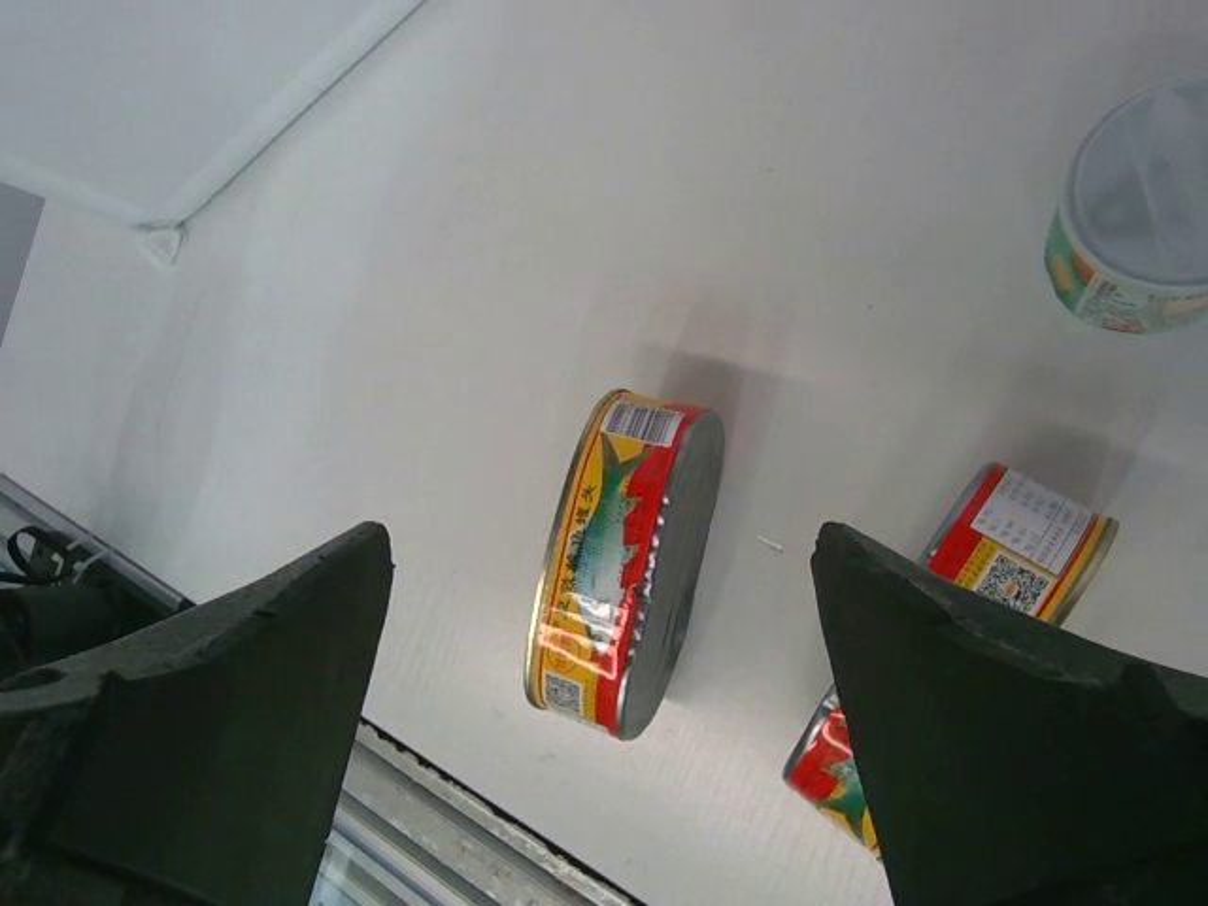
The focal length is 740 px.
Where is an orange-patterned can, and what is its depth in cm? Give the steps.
Pixel: (638, 491)
Edge pixels: (585, 722), (660, 401)
Apparent size = sqrt((660 - 585)^2 + (722 - 401)^2) = 330 px
Physical size ≈ 13.4 cm
Distance = focal length * physical size / apparent size = 740 * 13.4 / 330 = 30.0 cm
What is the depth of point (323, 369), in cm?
45.2
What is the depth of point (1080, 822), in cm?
6.5
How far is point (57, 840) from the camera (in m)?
0.06
